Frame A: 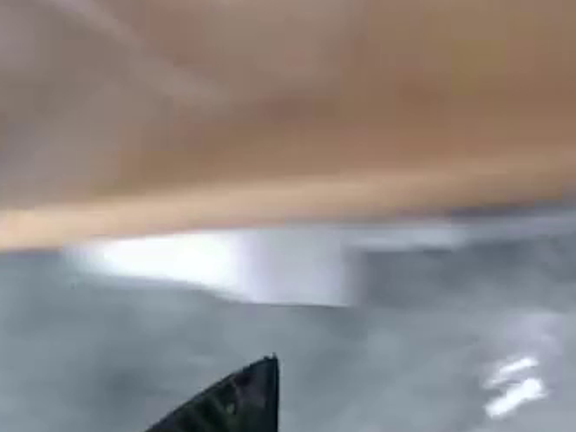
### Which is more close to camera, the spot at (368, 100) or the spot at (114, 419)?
the spot at (368, 100)

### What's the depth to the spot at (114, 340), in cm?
14.7 cm

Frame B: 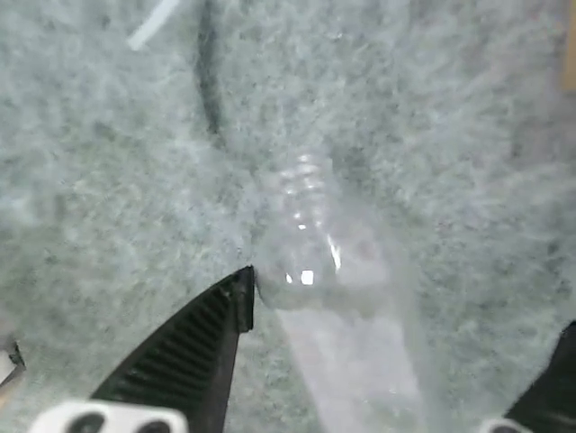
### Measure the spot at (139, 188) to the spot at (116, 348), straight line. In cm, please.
7.5 cm

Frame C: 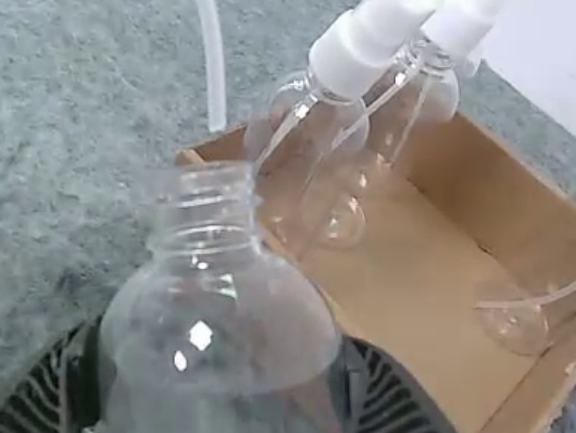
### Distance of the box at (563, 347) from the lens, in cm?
32.1 cm

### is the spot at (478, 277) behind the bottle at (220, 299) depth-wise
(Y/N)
Y

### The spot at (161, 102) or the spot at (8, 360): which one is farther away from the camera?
the spot at (161, 102)

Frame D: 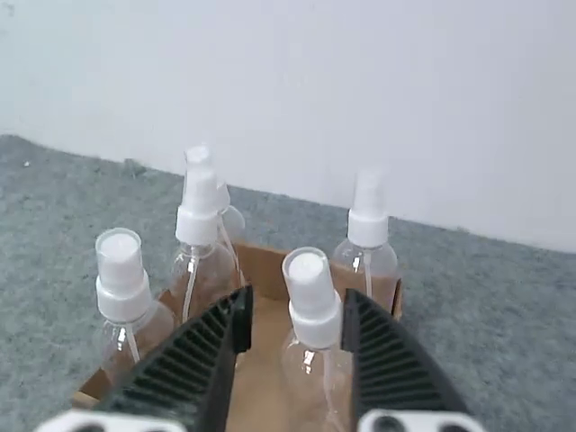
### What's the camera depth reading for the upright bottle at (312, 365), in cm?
18.8 cm

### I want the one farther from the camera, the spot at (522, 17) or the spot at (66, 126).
the spot at (66, 126)

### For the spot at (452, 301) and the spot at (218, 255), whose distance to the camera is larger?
the spot at (452, 301)

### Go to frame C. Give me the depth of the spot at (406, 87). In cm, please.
27.1 cm

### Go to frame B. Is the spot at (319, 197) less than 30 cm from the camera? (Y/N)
Y

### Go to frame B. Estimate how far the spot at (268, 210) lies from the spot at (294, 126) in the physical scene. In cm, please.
2.9 cm

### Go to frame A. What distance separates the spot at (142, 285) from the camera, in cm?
14.3 cm

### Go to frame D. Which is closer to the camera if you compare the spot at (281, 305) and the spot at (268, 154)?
the spot at (281, 305)

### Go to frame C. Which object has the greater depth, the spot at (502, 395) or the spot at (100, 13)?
the spot at (100, 13)

